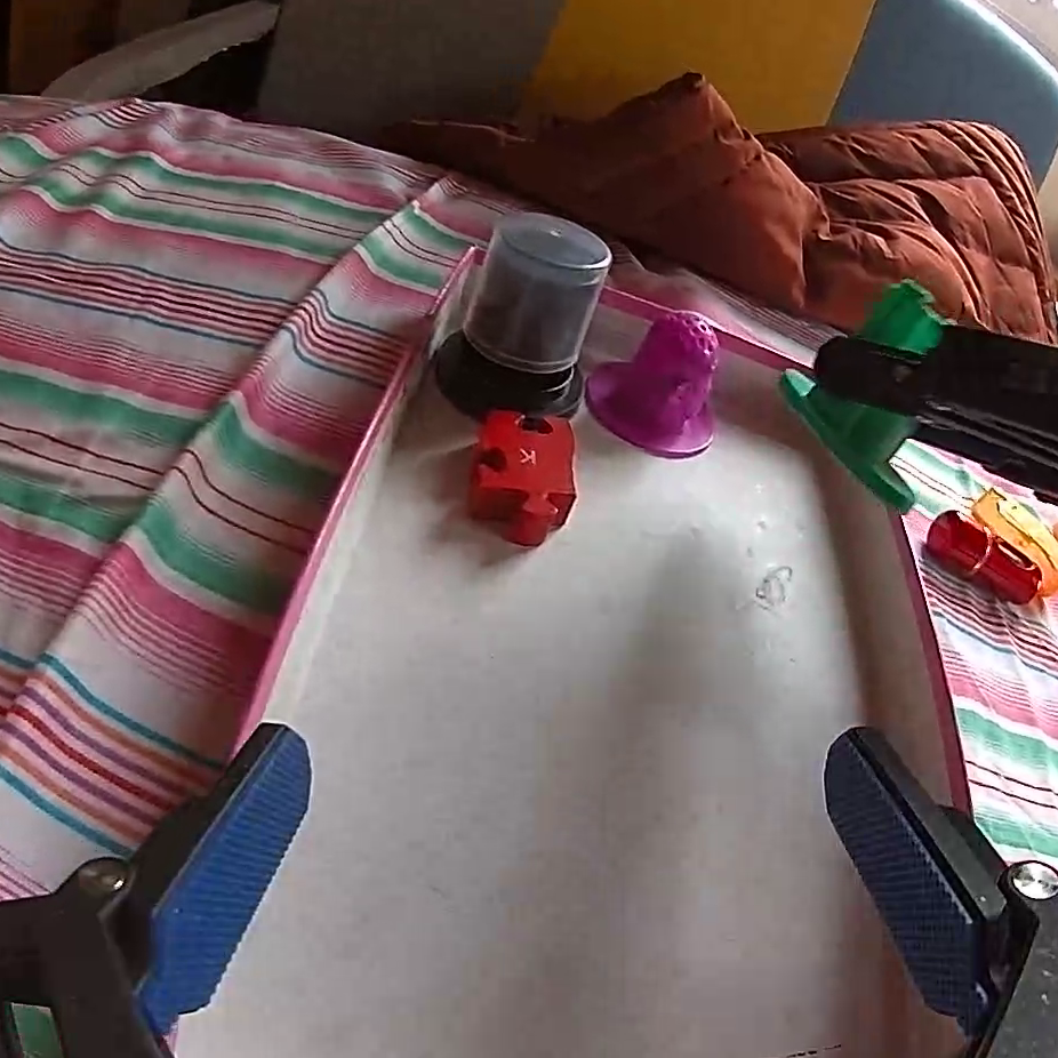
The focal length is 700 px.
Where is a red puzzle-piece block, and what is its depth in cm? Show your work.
Position in the image: (523, 475)
Opposite edges: (469, 474), (576, 486)
Span in the image = √((576 − 469)² + (486 − 474)²) = 108 px
Actual span ≈ 3.4 cm
Distance from the camera = focal length × actual span / span in the image = 700 × 3.4 / 108 = 22.0 cm
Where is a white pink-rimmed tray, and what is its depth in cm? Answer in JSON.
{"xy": [572, 764], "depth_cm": 17.9}
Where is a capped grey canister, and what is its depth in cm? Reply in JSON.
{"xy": [532, 313], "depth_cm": 23.0}
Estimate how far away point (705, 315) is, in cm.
35.5
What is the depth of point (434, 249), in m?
0.33
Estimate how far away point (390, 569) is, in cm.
19.9
